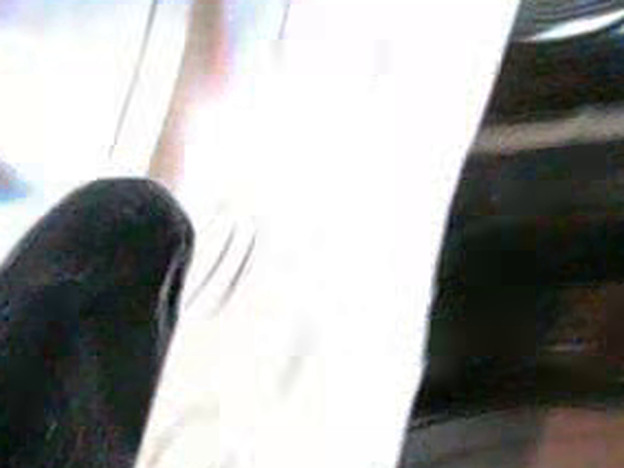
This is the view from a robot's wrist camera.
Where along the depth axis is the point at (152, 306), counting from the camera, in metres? 0.09
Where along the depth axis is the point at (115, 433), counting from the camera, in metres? 0.08
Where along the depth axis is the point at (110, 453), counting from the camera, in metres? 0.08
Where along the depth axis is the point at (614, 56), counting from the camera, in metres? 0.56
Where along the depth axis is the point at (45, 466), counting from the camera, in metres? 0.07
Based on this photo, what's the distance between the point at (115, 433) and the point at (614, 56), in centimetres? 54
